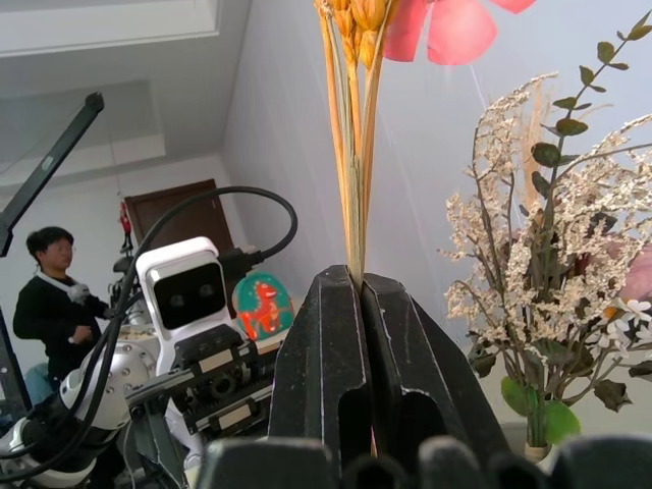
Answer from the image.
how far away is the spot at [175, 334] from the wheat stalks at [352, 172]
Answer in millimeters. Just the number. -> 199
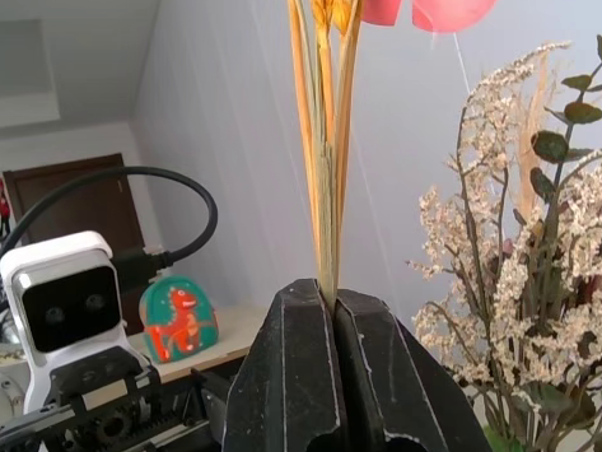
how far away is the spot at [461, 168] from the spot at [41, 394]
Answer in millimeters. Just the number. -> 216
